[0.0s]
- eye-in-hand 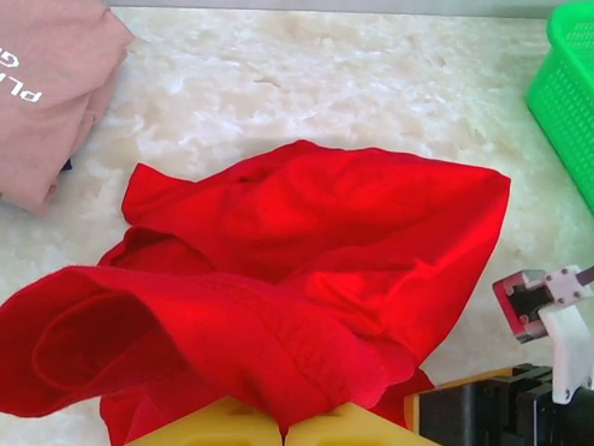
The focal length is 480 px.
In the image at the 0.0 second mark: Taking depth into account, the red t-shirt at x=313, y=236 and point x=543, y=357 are 24 cm apart.
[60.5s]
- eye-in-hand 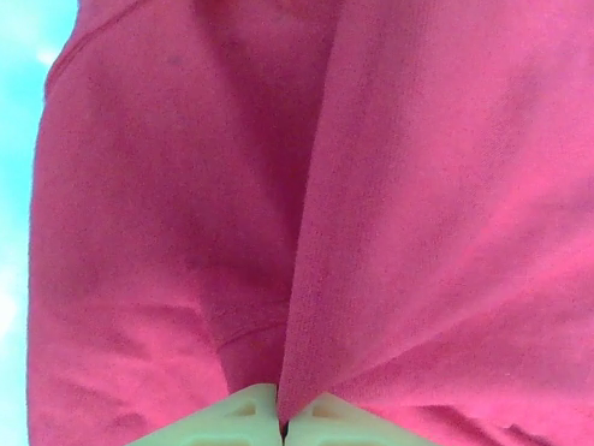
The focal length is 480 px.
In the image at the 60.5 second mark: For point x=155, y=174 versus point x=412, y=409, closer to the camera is point x=155, y=174.
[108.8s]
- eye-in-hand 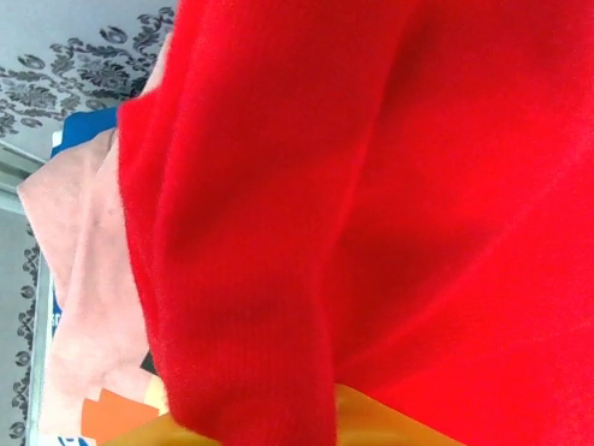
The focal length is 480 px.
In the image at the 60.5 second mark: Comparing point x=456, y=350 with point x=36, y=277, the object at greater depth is point x=456, y=350.
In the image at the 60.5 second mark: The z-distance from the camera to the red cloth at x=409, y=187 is 12 cm.
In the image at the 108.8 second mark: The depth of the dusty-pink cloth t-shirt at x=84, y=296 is 20 cm.
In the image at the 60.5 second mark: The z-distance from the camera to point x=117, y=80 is 11 cm.
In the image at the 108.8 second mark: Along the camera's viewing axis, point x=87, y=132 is 28 cm out.
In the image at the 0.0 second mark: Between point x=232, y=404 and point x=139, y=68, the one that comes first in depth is point x=232, y=404.
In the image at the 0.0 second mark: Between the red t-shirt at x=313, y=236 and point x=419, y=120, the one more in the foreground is the red t-shirt at x=313, y=236.
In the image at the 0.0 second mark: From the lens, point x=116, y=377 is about 10 cm away.
